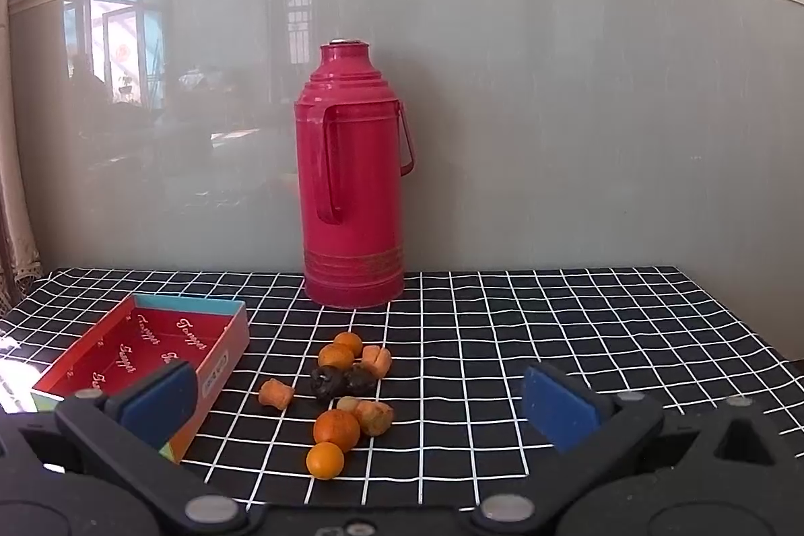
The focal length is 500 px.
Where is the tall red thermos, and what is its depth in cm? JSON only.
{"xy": [352, 174], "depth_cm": 63.5}
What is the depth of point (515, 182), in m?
0.768
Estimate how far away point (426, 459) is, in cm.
41.2
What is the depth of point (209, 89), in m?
0.765
